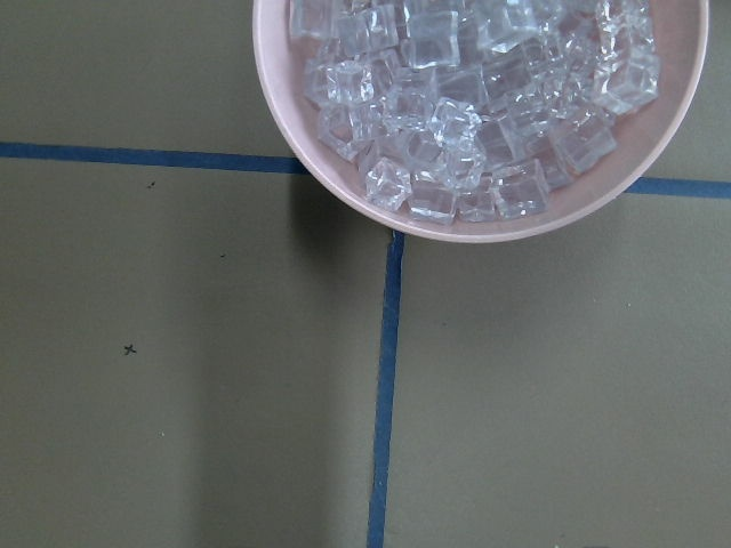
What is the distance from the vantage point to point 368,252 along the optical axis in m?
0.338

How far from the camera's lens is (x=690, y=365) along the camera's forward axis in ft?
1.073

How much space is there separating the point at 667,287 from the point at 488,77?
0.175m

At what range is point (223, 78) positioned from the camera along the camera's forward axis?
1.126ft

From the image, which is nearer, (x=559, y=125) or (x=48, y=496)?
(x=559, y=125)

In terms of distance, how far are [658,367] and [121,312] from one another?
0.344 meters

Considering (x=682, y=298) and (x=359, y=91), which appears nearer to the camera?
(x=359, y=91)

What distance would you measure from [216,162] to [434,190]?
5.96 inches

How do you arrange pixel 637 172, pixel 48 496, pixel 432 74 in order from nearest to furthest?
pixel 637 172 → pixel 432 74 → pixel 48 496

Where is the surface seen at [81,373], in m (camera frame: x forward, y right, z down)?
(0.348, -0.188, 0.067)

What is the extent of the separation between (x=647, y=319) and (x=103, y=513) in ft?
1.217

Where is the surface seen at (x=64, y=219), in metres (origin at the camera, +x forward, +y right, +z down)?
(0.349, -0.200, -0.035)

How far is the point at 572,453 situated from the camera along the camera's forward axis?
0.330 metres

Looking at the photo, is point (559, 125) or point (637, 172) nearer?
point (637, 172)

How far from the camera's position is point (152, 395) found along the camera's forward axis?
0.345 metres

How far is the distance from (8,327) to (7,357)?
2.1 centimetres

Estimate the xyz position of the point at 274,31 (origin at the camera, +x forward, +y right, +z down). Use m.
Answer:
(0.256, -0.045, -0.117)

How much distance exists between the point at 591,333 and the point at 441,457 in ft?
0.400

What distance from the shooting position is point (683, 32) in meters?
0.248

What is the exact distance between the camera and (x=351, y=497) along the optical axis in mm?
337

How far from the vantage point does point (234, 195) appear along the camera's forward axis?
0.342m

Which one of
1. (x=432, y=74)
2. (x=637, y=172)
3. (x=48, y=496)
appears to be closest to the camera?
(x=637, y=172)

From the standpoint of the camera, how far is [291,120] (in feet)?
0.826
